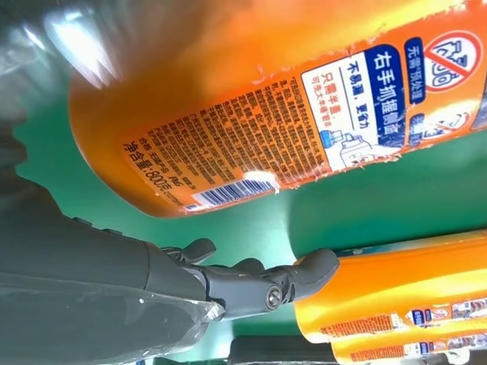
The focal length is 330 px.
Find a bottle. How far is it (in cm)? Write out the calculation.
Position in the image: (485, 273)
Endpoints: (431, 238), (440, 323)
Size in pixels = sqrt((440 - 431)**2 + (323 - 238)**2) = 85 px
Physical size ~ 7.3 cm
Depth = focal length * physical size / size in pixels = 330 * 7.3 / 85 = 28.3 cm
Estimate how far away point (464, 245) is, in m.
0.27
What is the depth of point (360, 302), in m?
0.29
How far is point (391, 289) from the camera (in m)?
0.28
